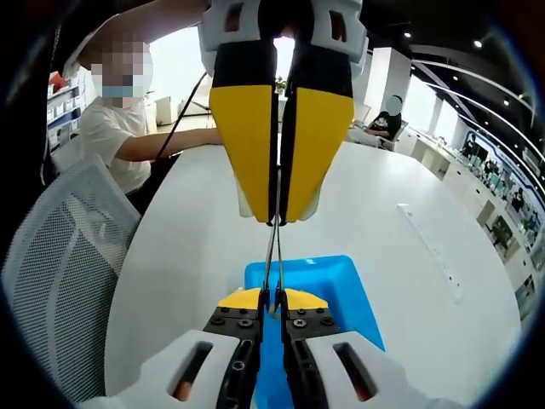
The spot at pixel column 194, row 304 sits 176 millimetres from the camera.
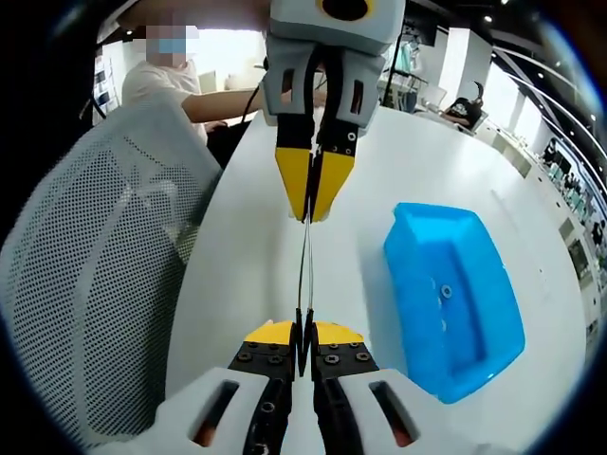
The spot at pixel column 408, row 189 sits 268 millimetres from the camera.
